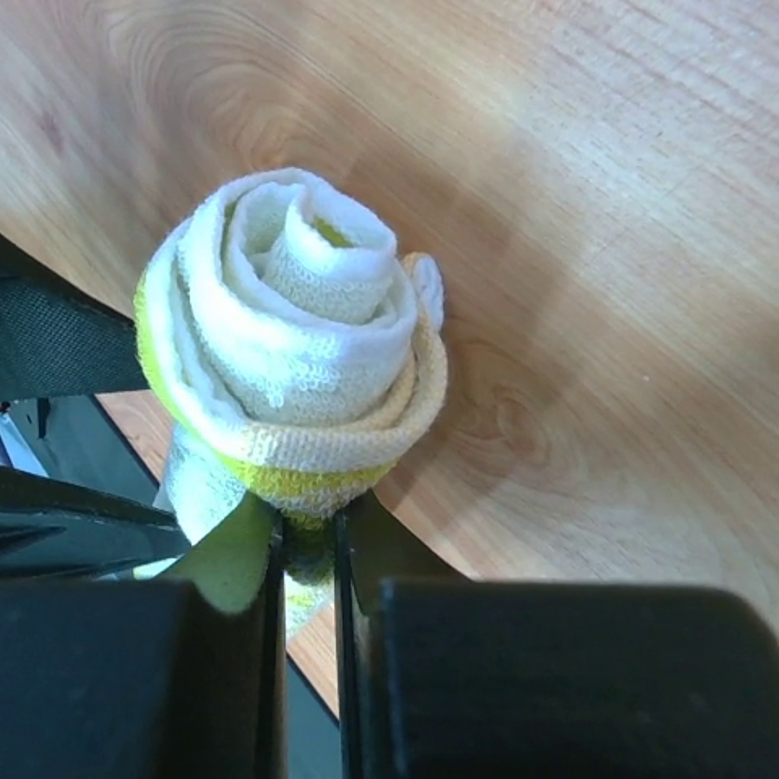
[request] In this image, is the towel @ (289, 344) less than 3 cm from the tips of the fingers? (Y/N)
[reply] N
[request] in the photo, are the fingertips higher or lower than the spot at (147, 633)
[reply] higher
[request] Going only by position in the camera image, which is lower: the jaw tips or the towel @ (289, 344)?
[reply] the jaw tips
